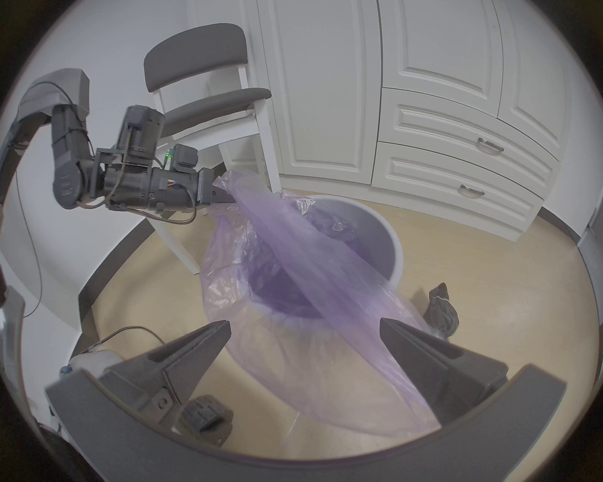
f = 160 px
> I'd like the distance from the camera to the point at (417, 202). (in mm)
Approximately 572 millimetres.
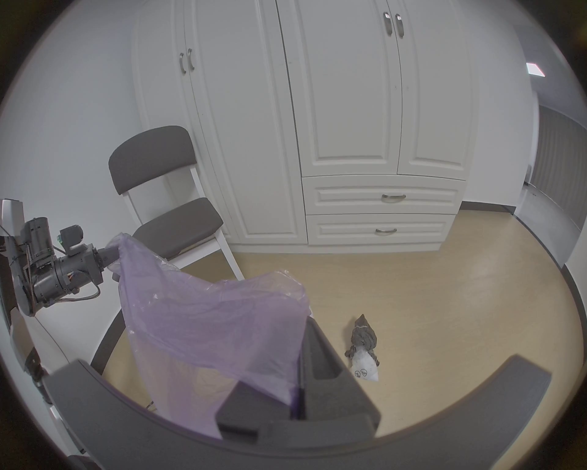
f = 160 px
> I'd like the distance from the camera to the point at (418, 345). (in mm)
Approximately 414 millimetres.
